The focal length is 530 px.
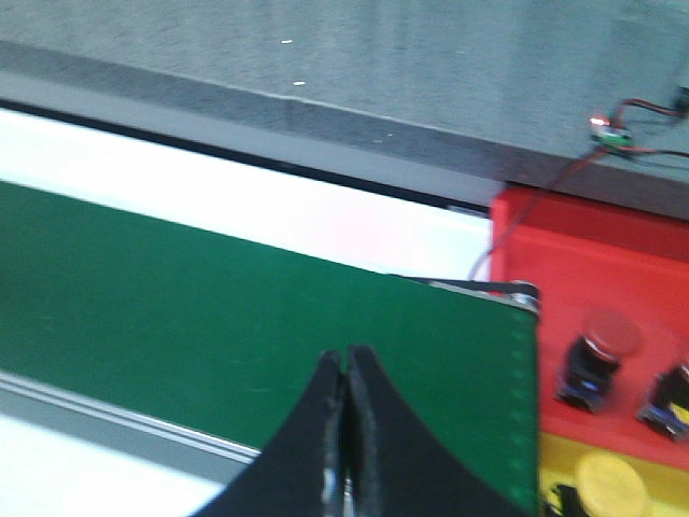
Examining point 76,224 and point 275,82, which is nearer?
point 76,224

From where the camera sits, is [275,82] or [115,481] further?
[275,82]

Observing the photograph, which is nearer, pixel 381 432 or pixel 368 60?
pixel 381 432

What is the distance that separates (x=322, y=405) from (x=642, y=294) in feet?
1.596

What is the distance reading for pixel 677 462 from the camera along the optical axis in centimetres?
34.5

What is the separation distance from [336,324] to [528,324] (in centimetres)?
13.3

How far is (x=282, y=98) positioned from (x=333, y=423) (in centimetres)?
45.5

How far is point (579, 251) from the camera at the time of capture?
521 millimetres

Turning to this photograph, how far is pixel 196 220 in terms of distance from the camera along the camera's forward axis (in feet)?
1.699

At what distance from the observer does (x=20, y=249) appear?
383mm

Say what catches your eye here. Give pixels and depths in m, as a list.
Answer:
- yellow tray [549, 459]: 0.365 m
- yellow button [608, 484]: 0.287 m
- red tray [561, 248]: 0.522 m

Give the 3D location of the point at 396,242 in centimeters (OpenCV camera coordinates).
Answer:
(5.4, -0.3, 51.4)

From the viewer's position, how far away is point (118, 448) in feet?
1.176

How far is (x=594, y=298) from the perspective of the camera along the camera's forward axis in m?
0.479

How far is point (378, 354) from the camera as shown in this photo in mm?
342

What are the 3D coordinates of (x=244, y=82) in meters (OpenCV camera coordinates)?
(-0.093, -0.158, 0.515)

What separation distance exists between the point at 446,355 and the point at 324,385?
10.35 inches

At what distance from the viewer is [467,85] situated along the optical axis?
0.545m
